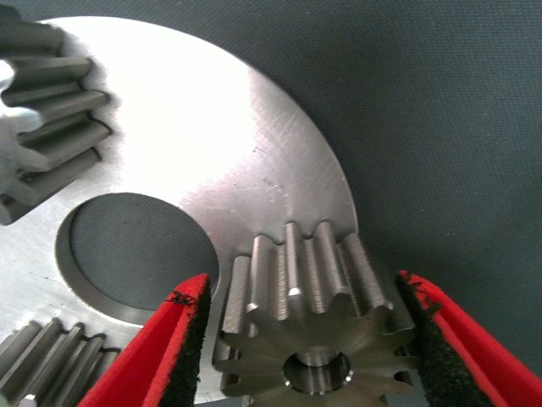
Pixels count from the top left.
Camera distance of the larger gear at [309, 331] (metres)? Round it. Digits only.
0.07

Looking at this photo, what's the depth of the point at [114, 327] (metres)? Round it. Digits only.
0.11

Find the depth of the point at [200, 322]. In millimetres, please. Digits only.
82

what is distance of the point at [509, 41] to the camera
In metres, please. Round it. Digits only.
0.09

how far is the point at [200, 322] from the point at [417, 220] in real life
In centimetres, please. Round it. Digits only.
7

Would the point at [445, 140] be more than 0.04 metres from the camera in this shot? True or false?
true

